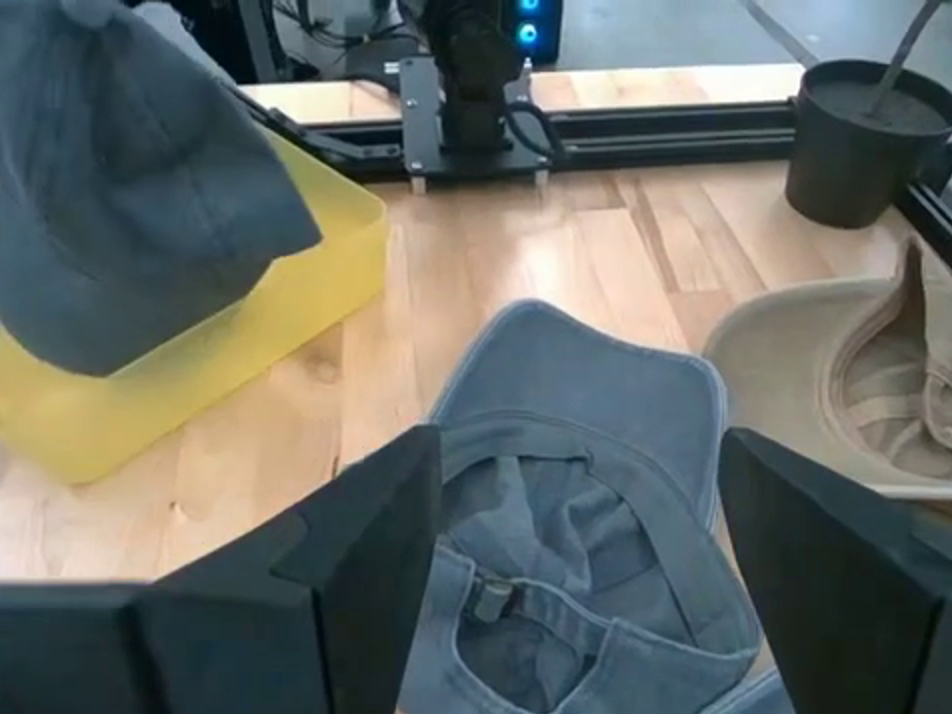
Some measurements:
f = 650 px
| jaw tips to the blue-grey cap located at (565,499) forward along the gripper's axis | 0.210 m. |
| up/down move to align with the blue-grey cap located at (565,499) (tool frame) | 0.140 m down. |
